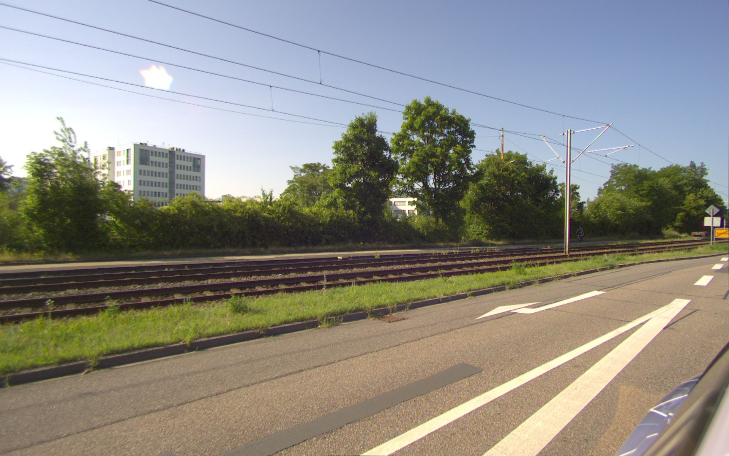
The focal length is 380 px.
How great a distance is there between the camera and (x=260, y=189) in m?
23.4

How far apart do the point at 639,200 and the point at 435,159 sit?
146ft

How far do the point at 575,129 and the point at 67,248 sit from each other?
27566 mm

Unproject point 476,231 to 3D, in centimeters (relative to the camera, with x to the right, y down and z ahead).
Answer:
(1102, 76, 3555)

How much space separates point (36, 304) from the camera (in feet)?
24.9

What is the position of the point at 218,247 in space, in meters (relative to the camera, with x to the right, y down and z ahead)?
(-7.83, 1.24, 20.86)

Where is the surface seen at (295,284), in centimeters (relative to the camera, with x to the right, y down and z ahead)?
(-182, 168, 1073)

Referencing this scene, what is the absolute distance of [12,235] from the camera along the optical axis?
18.1 meters

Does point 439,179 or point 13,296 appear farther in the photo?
point 439,179

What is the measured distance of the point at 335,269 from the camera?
45.9 ft

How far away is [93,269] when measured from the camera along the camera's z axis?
11896mm

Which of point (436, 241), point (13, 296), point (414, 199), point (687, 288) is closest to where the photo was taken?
point (13, 296)

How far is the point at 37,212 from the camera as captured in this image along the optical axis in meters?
16.3

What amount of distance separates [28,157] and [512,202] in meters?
36.5

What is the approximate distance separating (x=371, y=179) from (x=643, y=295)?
20.0 metres

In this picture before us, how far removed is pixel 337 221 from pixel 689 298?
19.6 metres

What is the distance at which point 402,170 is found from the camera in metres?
29.3

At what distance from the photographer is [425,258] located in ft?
61.7

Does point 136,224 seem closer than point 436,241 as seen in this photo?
Yes

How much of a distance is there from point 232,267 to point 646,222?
69727 mm

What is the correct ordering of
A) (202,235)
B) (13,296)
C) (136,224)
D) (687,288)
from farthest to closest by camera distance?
(202,235), (136,224), (687,288), (13,296)

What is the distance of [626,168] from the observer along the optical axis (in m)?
61.7

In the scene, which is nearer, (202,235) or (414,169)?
(202,235)
